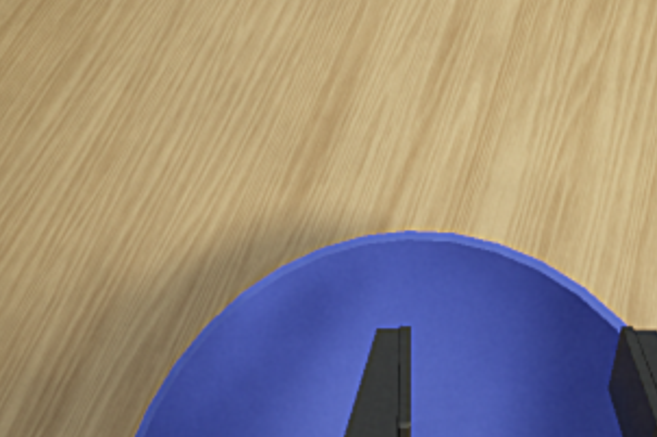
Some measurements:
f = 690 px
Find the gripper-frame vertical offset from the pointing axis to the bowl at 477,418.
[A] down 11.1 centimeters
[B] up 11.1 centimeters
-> A
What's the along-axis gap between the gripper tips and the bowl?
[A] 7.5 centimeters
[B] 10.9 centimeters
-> A
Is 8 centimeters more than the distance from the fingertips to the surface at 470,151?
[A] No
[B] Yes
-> A
